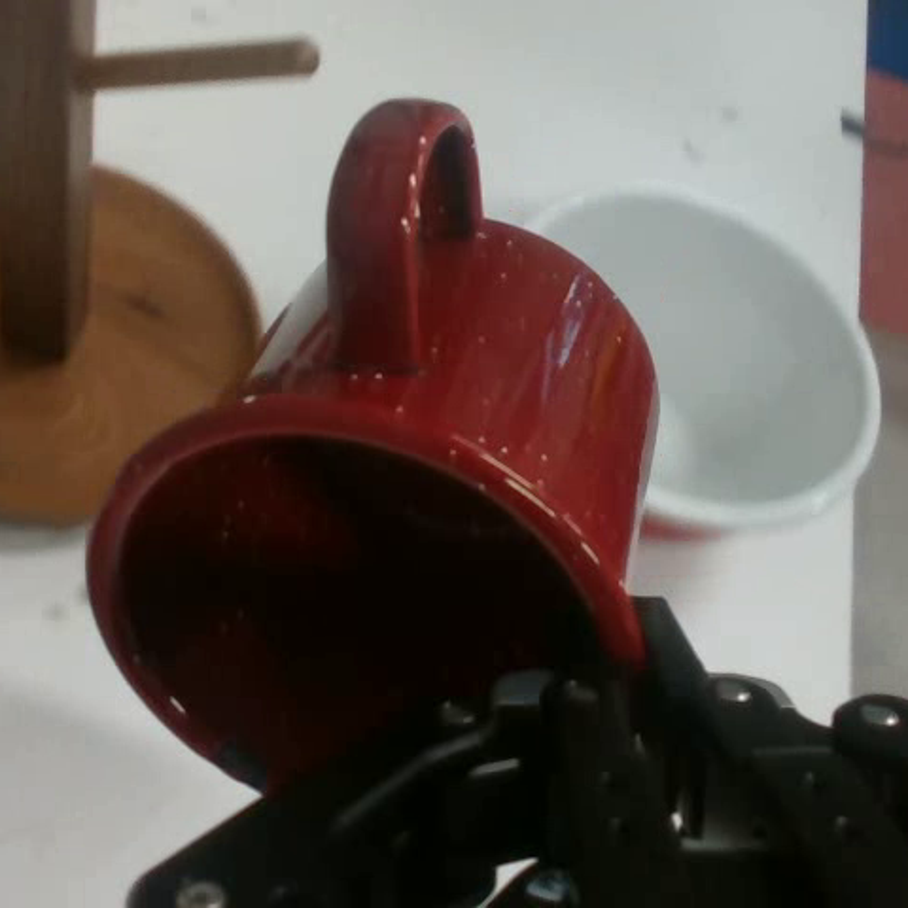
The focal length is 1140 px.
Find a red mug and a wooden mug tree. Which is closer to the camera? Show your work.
Red mug: at (394, 524), depth: about 22.6 cm
Wooden mug tree: at (25, 311), depth: about 36.8 cm
Depths: 22.6 < 36.8
Closer to the camera: red mug
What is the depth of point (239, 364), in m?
0.42
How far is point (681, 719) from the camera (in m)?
0.14
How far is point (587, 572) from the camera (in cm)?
14.6
